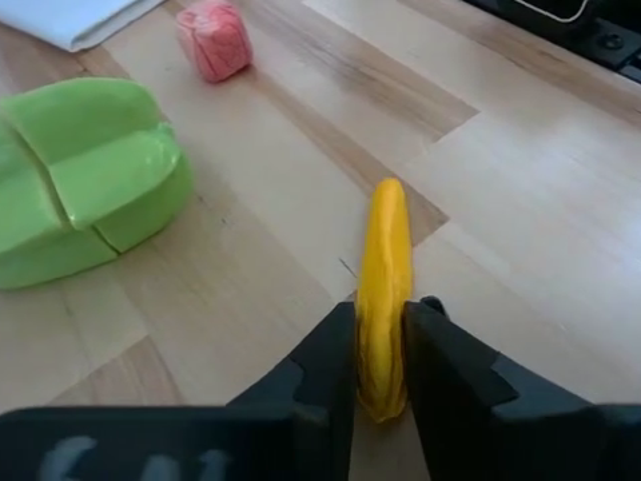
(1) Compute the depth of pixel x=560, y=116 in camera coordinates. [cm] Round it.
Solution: 15
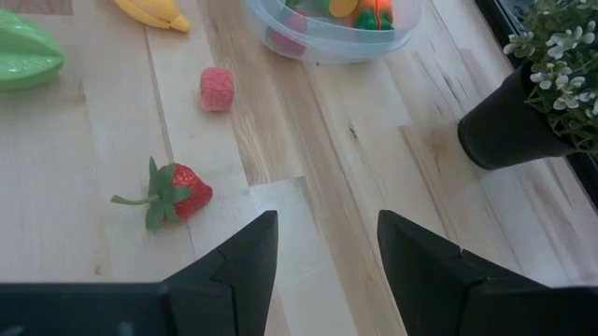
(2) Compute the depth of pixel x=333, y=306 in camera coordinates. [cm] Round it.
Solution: 20
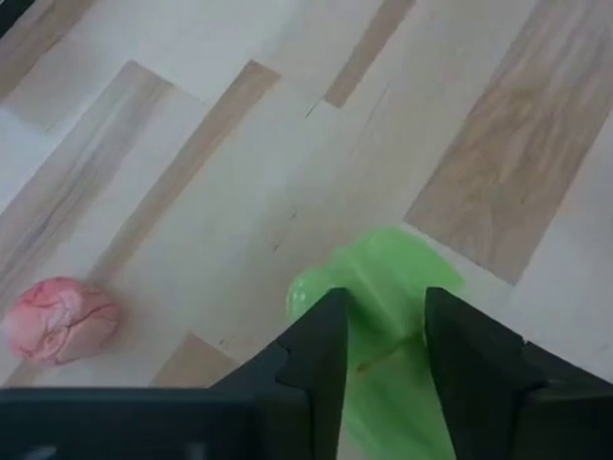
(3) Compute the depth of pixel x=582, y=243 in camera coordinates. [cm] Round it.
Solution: 14
